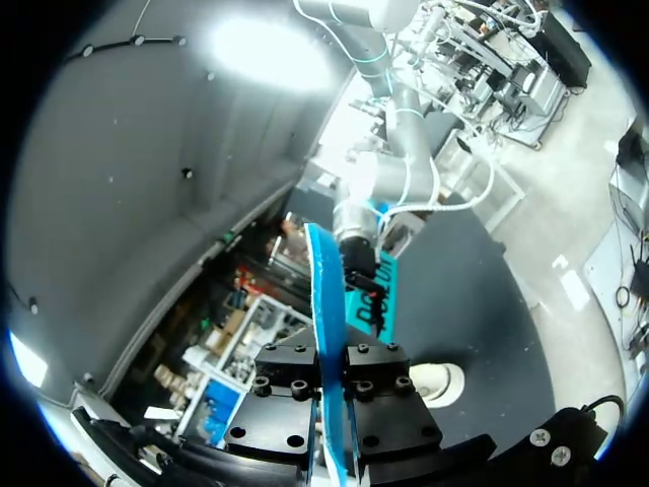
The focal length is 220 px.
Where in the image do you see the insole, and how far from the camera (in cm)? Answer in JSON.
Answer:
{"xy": [322, 294], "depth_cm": 8.6}

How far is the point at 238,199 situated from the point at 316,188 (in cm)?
253.2

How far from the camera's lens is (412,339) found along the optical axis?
0.482 meters

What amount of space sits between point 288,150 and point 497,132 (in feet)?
15.816

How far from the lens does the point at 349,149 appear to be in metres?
4.973

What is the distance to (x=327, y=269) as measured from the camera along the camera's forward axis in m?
0.089

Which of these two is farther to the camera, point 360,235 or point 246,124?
point 246,124

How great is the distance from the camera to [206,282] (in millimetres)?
3254

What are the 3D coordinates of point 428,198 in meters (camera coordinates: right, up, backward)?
(0.194, 0.101, -0.385)

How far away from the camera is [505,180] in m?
1.007

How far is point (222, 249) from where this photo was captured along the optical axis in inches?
135.02

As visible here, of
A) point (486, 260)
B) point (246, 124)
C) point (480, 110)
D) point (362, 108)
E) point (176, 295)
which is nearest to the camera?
point (486, 260)

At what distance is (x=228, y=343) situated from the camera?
2.142 metres

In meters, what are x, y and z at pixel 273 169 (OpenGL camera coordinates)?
(-1.358, 1.894, -4.747)

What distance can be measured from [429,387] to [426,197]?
350 mm

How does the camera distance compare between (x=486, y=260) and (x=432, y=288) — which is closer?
(x=486, y=260)

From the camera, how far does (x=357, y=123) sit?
4.499 m

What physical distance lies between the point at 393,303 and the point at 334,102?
4.926 metres
